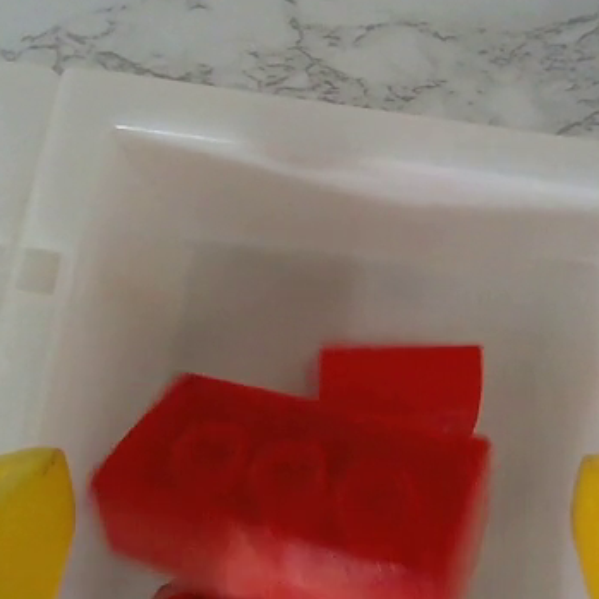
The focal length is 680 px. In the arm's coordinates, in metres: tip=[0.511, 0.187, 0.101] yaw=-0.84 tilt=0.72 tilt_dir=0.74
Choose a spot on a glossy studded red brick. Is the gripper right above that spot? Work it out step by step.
Glossy studded red brick: at (328, 520)
Where the gripper would land: (323, 479)
Error right in the image ~ 0.000 m
Error up in the image ~ -0.006 m
Image right, in the arm's axes = (cos(yaw), sin(yaw)) = (cos(-0.84), sin(-0.84)) = (0.667, -0.745)
Image up, in the arm's axes = (-sin(yaw), cos(yaw)) = (0.745, 0.667)
Move = error right * image right + error up * image up = 0.000 * (0.667, -0.745) + (-0.006) * (0.745, 0.667) = (-0.004, -0.004) m
New position = tip + move = (0.511, 0.187) + (-0.004, -0.004) = (0.507, 0.183) m
Distance to move = sqrt((-0.004)**2 + (-0.004)**2) = 0.006 m
Lined up (within 0.02 m)? 0.006 < 0.02, so yes
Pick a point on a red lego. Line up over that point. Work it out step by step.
Red lego: at (424, 385)
Where the gripper would land: (323, 479)
Error right in the image ~ 0.020 m
Error up in the image ~ 0.017 m
Image right, in the arm's axes = (cos(yaw), sin(yaw)) = (cos(-0.84), sin(-0.84)) = (0.667, -0.745)
Image up, in the arm's axes = (-sin(yaw), cos(yaw)) = (0.745, 0.667)
Move = error right * image right + error up * image up = 0.020 * (0.667, -0.745) + 0.017 * (0.745, 0.667) = (0.026, -0.004) m
New position = tip + move = (0.511, 0.187) + (0.026, -0.004) = (0.537, 0.183) m
Distance to move = sqrt(0.026**2 + (-0.004)**2) = 0.026 m
Already lined up (within 0.02 m)? 0.026 >= 0.02, so no
